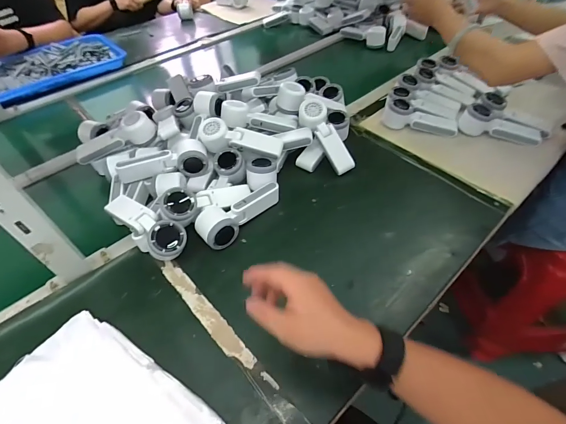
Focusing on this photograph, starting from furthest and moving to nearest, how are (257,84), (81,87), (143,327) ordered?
1. (81,87)
2. (257,84)
3. (143,327)

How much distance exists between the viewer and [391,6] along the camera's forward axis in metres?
1.14

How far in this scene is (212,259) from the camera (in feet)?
1.77

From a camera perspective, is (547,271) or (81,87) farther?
(81,87)

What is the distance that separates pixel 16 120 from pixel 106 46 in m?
0.42

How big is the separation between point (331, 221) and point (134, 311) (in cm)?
35.2

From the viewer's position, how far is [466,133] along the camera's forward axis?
728mm

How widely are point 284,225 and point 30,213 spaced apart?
1.217 feet

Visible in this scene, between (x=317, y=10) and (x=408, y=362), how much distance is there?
4.092ft

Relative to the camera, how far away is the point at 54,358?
0.41 m

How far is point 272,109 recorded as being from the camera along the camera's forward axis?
75.3 centimetres

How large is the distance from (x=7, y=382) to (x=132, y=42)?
1.22 metres

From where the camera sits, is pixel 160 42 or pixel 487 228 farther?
pixel 160 42

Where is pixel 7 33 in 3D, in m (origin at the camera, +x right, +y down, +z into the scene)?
(-0.873, -0.566, 1.021)

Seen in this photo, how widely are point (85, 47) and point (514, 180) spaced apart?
1345 mm

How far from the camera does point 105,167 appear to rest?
66.1 centimetres

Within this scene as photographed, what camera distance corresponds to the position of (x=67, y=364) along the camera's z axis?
40.0 cm

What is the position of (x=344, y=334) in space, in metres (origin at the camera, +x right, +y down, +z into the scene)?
(0.063, 0.124, 0.327)

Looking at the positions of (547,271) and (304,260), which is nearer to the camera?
(304,260)

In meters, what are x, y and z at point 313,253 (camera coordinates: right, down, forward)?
(0.051, 0.070, 0.537)

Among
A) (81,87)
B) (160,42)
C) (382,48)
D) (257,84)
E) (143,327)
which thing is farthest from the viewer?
(160,42)

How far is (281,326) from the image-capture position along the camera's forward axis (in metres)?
0.34

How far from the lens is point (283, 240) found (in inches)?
22.02
